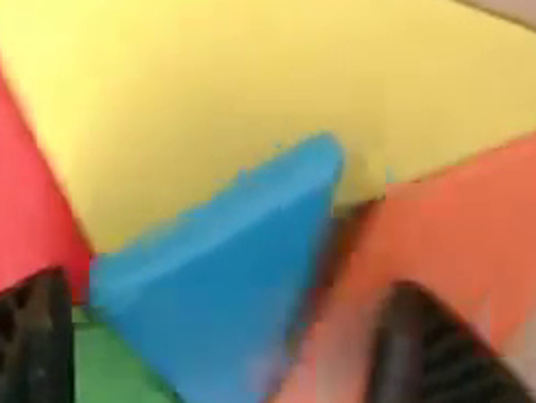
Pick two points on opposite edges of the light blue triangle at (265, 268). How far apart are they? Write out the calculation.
True size ≈ 3.3 cm
Endpoints: (153, 373), (332, 207)
Apparent size = √((332 - 153)² + (373 - 207)²) = 244 px
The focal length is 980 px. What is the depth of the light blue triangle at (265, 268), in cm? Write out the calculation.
Distance from the camera = focal length × true size / apparent size = 980 × 3.3 / 244 = 13.3 cm
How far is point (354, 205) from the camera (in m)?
0.12
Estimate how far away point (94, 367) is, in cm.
13.1
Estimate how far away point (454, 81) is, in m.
0.12
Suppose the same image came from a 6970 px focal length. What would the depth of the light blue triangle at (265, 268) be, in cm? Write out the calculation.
Distance from the camera = focal length × true size / apparent size = 6970 × 3.3 / 244 = 94.3 cm
